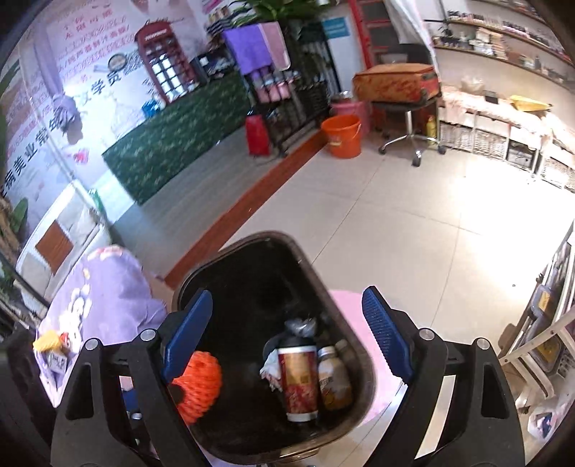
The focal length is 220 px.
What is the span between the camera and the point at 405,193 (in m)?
1.11

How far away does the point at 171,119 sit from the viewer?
192.3 cm

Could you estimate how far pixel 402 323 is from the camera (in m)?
0.08

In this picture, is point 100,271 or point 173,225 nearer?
point 100,271

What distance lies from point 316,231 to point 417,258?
521 mm

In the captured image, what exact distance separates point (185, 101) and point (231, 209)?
168.9cm

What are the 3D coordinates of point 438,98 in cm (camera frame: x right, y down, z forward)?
(96.7, -87.2, 99.3)

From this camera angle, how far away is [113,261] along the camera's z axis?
362 millimetres

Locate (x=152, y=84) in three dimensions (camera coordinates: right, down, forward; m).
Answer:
(-1.688, -1.826, 1.869)

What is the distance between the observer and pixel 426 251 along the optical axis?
83.4 cm

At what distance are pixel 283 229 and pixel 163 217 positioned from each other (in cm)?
104.6

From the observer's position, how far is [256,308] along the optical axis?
1.378 ft

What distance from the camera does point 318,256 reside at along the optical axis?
102.3cm

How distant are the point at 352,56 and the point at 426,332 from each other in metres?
2.18

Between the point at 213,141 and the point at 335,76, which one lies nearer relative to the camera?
the point at 335,76

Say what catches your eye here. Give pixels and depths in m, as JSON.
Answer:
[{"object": "bin", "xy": [230, 252], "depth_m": 0.335}]

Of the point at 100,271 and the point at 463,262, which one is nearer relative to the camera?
the point at 100,271

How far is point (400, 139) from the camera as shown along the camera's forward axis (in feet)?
4.45
